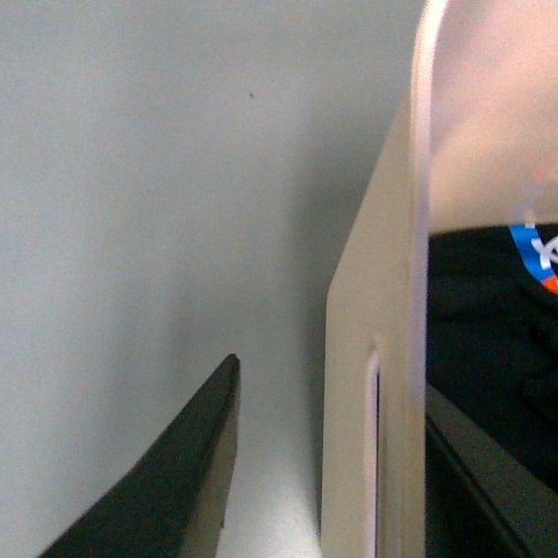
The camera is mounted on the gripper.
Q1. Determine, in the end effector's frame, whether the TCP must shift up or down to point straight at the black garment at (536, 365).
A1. down

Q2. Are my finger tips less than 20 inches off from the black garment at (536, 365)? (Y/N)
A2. Y

